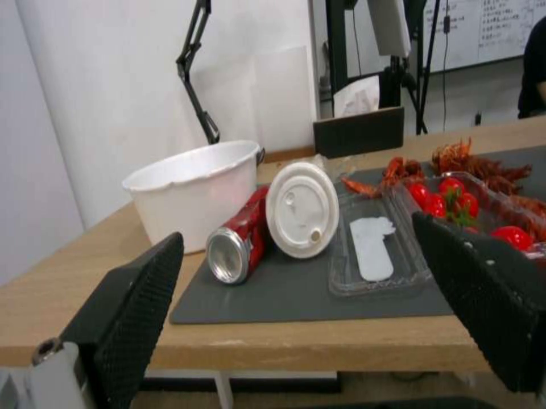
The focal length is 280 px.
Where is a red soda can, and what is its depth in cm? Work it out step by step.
Pixel: (236, 247)
Edge pixels: (230, 219), (263, 253)
Size in pixels = sqrt((263 - 230)^2 + (253 - 219)^2) = 47 px
Physical size: about 5.7 cm
Distance from the camera = focal length * physical size / size in pixels = 280 * 5.7 / 47 = 34.0 cm
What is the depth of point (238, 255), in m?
0.319
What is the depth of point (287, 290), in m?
0.310
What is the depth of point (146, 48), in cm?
86.7
